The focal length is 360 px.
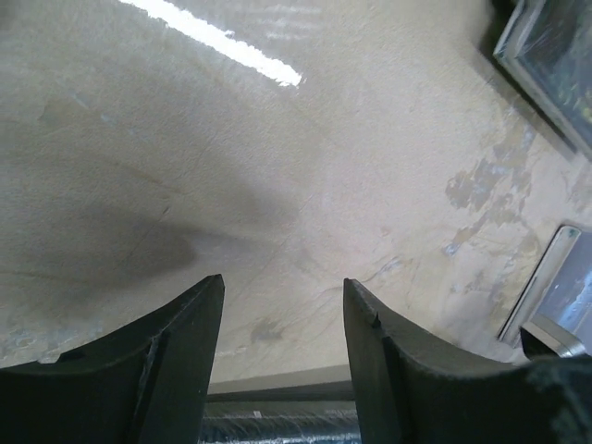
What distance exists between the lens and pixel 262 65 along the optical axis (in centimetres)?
13.9

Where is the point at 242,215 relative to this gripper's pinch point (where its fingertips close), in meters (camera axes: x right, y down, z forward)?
(-0.018, -0.028, 0.013)

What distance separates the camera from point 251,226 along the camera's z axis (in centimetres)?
16.6

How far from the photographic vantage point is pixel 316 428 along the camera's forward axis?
214 millimetres

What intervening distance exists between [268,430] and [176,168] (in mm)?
151

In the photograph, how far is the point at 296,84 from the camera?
150mm

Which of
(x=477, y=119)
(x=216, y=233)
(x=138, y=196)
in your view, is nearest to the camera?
(x=138, y=196)

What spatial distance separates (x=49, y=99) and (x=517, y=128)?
0.278 metres

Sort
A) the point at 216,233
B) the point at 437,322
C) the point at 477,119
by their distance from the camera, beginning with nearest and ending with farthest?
the point at 216,233 < the point at 477,119 < the point at 437,322

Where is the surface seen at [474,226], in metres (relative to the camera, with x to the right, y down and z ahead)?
(0.136, 0.001, 0.281)

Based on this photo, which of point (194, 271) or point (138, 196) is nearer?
point (138, 196)

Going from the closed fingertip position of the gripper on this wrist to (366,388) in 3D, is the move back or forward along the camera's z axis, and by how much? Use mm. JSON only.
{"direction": "back", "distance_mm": 51}

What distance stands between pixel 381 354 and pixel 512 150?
0.248 meters

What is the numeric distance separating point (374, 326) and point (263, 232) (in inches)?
3.55

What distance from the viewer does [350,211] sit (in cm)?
19.7

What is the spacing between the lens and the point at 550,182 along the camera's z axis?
1.070 ft

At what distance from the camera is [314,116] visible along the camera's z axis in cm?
16.1

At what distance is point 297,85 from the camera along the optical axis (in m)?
0.150

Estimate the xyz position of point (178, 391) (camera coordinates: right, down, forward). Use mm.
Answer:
(-33, 44, 95)

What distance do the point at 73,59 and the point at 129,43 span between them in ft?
0.057

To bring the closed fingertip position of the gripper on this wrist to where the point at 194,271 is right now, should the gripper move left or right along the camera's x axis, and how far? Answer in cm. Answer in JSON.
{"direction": "left", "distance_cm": 3.9}

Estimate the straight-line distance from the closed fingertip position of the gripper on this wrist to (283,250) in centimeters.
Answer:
3.7

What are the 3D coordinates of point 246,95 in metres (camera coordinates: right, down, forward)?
(-0.022, -0.050, 0.140)

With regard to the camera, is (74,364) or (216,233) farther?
(216,233)

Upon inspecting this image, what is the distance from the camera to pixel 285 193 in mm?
169

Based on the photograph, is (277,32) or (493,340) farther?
(493,340)

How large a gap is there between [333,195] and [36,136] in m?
0.125
